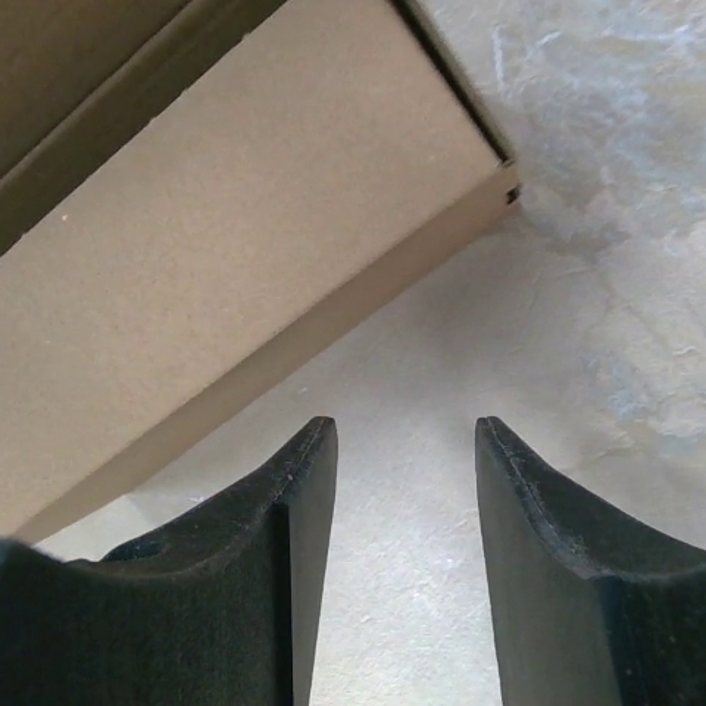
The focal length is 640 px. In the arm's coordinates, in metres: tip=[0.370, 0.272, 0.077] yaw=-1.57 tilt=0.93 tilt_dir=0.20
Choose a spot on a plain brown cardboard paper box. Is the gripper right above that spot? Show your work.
Plain brown cardboard paper box: at (314, 175)
Spot straight below the gripper: (454, 411)
Error right in the image ≈ -0.008 m
Error up in the image ≈ 0.050 m
Image right, in the arm's axes = (cos(yaw), sin(yaw)) = (cos(-1.57), sin(-1.57)) = (0.001, -1.000)
Image up, in the arm's axes = (-sin(yaw), cos(yaw)) = (1.000, 0.001)
Move = error right * image right + error up * image up = -0.008 * (0.001, -1.000) + 0.050 * (1.000, 0.001) = (0.050, 0.008) m
Target = tip + move = (0.370, 0.272) + (0.050, 0.008) = (0.420, 0.280) m
Distance to move = sqrt(0.050^2 + 0.008^2) = 0.051 m
Lined up (within 0.02 m)? 0.051 >= 0.02, so no
